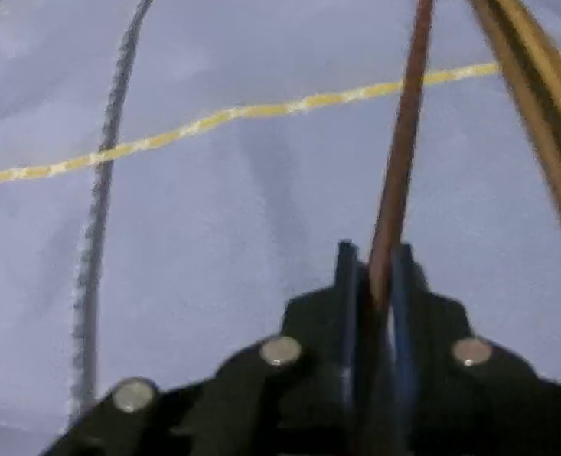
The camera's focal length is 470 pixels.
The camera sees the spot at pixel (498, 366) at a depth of 7.5 centimeters.
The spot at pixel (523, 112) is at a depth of 13.6 centimeters.
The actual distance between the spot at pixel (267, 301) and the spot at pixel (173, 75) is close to 10.7 centimeters.
